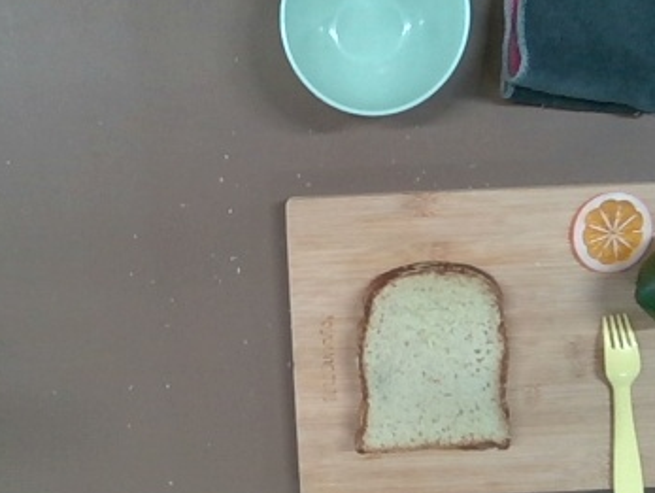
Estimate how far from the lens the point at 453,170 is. Approximately 54.1 centimeters
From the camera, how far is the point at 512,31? Approximately 50.3 centimeters
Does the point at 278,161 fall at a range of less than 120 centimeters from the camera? Yes
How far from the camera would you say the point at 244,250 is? Approximately 54.8 centimeters
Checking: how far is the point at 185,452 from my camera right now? Approximately 57.4 centimeters
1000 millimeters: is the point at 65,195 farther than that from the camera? No
